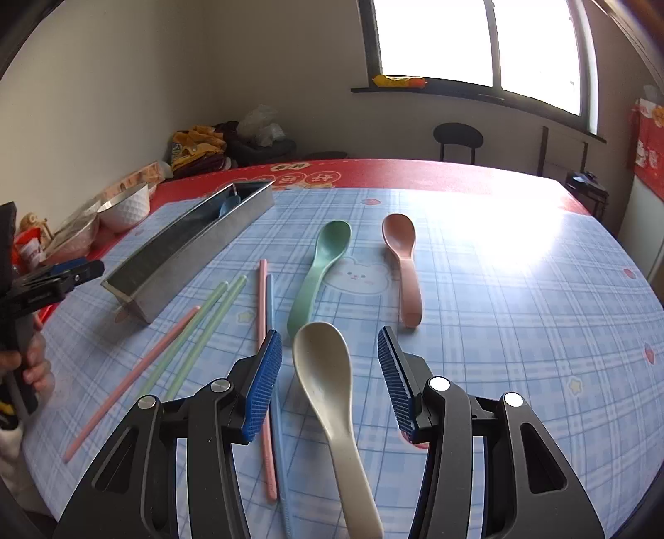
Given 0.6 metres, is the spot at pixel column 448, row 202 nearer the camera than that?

Yep

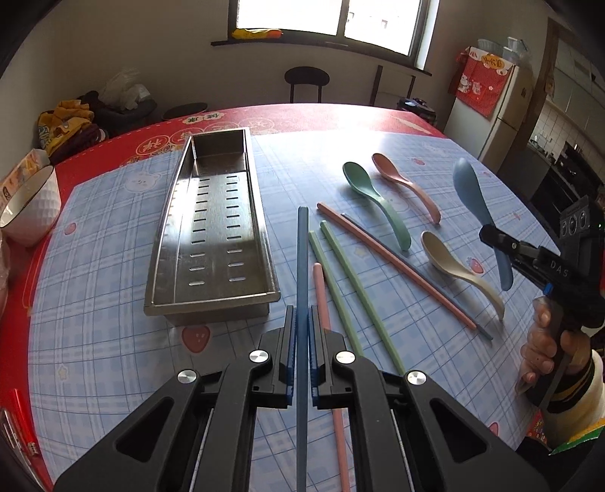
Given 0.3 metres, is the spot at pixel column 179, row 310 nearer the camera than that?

Yep

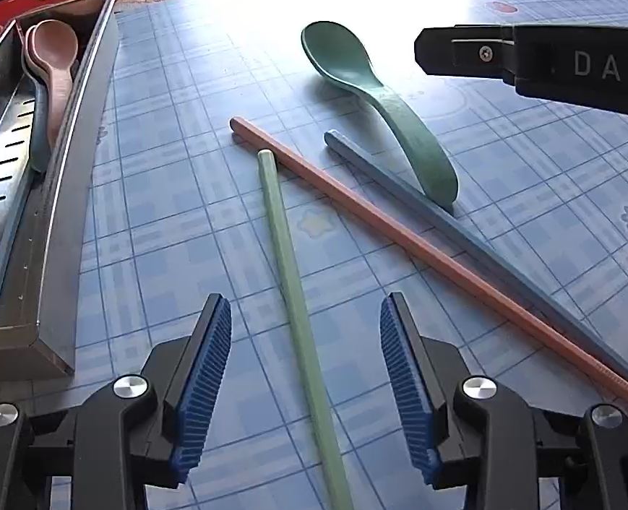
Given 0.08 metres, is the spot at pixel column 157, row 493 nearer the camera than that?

Nope

